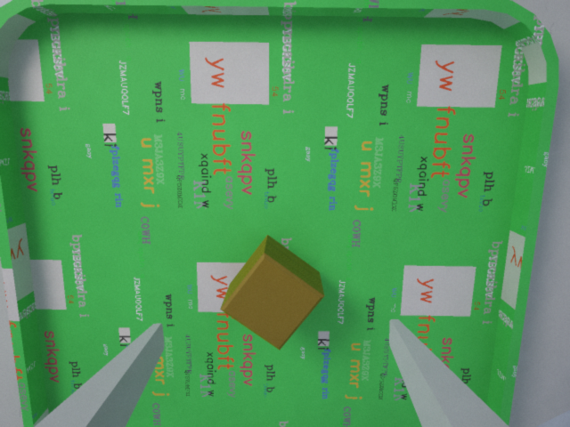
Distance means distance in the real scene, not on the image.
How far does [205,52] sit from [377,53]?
0.08 m

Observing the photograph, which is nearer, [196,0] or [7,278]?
[196,0]

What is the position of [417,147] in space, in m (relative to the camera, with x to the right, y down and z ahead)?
(0.063, -0.032, 0.195)

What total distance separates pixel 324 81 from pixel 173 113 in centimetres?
7.2

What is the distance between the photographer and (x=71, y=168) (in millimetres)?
198

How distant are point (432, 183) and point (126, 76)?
0.15 meters

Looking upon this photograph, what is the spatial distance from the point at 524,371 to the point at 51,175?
26.6 cm

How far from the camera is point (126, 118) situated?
19.3 centimetres

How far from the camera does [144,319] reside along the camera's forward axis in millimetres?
214

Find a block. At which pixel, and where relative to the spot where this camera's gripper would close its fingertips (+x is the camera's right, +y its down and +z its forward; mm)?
(273,293), offset (-2, -6, 39)

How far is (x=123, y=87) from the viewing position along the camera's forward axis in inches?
7.48

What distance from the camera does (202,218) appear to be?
0.665ft

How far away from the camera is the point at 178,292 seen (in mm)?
211

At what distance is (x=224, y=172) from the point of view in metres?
0.20

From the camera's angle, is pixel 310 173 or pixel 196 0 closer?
pixel 196 0

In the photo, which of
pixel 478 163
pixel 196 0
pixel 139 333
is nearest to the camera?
pixel 196 0

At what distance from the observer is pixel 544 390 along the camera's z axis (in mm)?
224

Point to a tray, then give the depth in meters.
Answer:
[290,155], 0.196 meters

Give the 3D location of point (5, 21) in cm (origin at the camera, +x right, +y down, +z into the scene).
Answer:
(-11.7, -8.1, 17.2)
